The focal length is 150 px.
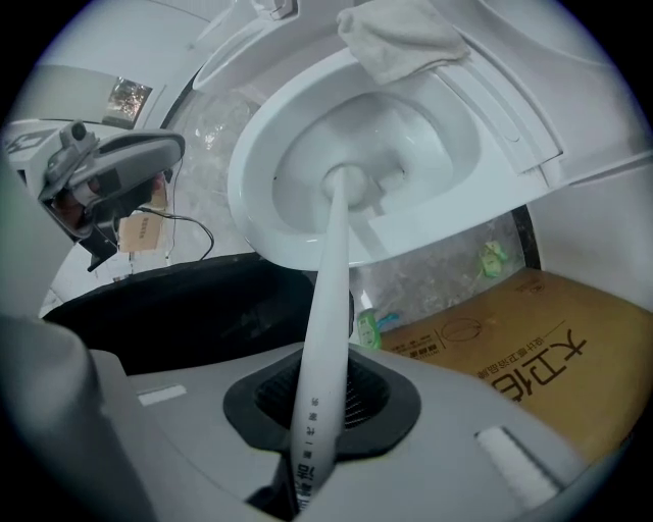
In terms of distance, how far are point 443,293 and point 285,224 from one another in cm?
61.9

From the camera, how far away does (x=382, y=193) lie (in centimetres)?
41.1

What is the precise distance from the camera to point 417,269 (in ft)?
1.773

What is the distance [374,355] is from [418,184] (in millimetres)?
384

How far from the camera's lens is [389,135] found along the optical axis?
0.286 metres

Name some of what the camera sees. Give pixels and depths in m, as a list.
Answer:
- handle (324,335): 0.079 m

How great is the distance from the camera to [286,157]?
0.926 ft

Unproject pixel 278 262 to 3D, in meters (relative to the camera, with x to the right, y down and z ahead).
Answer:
(-0.071, -0.005, 0.224)

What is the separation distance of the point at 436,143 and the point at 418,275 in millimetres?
451

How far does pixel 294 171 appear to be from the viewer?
1.043 feet

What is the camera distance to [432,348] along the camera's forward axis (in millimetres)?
386

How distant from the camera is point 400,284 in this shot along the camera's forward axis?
1.875 ft

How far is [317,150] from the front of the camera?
306mm

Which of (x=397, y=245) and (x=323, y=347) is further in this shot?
(x=397, y=245)

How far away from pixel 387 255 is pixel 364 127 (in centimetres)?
32.6

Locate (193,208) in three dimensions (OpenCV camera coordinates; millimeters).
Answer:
(-1004, -437, 924)

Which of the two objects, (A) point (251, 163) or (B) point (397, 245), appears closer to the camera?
(B) point (397, 245)

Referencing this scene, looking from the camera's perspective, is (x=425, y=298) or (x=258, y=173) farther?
(x=425, y=298)
